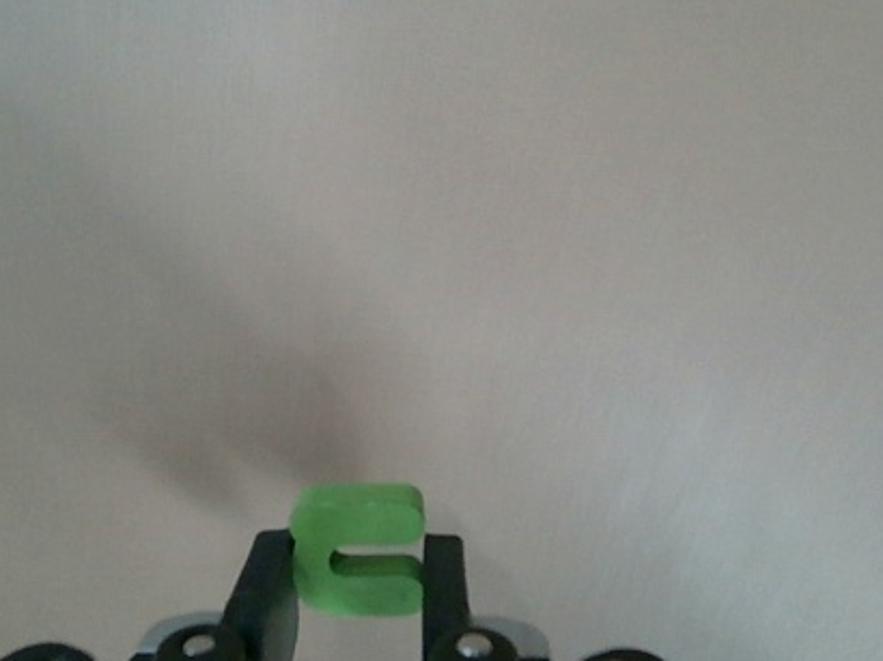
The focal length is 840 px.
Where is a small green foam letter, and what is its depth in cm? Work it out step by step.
Position in the image: (315, 545)
Opposite edges: (357, 485), (357, 614)
Span in the image = 614 − 485 = 129 px
Actual span ≈ 2.3 cm
Distance from the camera = focal length × actual span / span in the image = 840 × 2.3 / 129 = 15.0 cm
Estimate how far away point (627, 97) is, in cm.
18.8
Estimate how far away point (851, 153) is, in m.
0.19
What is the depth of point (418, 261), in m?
0.19
